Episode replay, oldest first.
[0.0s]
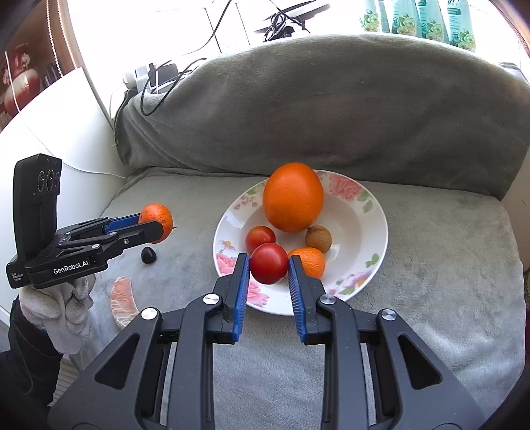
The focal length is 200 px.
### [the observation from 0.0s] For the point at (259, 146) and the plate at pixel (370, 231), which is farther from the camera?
the point at (259, 146)

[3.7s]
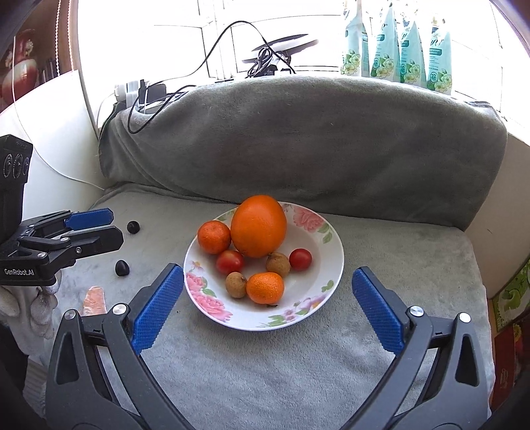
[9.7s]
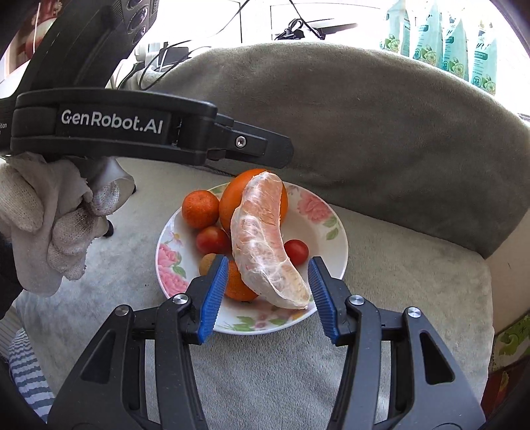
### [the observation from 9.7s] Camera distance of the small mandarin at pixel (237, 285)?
146 mm

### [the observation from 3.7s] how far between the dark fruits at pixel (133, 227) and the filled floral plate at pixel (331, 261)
328 mm

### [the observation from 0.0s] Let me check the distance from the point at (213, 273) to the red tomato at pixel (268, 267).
138 mm

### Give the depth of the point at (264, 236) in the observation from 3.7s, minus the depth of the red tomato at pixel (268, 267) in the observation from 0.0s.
108 mm

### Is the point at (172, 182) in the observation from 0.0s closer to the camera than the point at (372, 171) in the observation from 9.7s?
no

